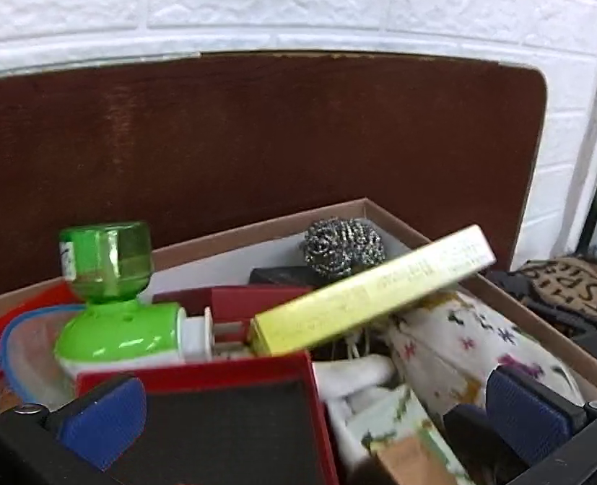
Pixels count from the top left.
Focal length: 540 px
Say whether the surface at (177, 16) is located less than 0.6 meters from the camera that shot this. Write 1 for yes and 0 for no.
1

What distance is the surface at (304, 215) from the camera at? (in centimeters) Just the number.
38.4

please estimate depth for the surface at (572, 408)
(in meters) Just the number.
0.099

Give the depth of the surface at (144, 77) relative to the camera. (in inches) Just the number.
11.6

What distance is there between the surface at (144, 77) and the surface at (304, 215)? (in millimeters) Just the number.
150

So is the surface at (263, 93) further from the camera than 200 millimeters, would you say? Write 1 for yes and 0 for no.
1

